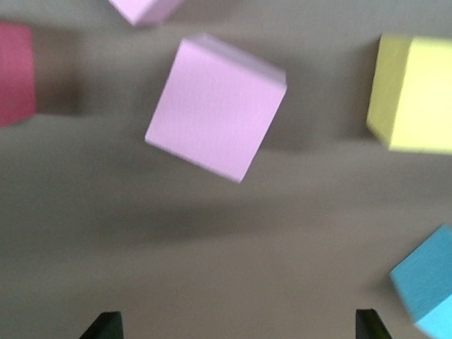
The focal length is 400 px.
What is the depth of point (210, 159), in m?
0.22
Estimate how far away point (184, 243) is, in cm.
31.5
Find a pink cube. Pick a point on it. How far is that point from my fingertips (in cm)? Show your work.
Where the fingertips would meet: pixel (240, 315), depth ≈ 16.4 cm
Pink cube: pixel (221, 97), depth ≈ 20.7 cm
Forward = object depth - fingertip depth = 20.7 - 16.4 = 4.3 cm
Right of the fingertips ≈ -1.3 cm
Down from the fingertips ≈ -9.8 cm
Distance = sqrt(forward^2 + right^2 + down^2) = sqrt(4.3^2 + (-1.3)^2 + (-9.8)^2) = 10.8 cm
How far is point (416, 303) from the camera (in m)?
0.28
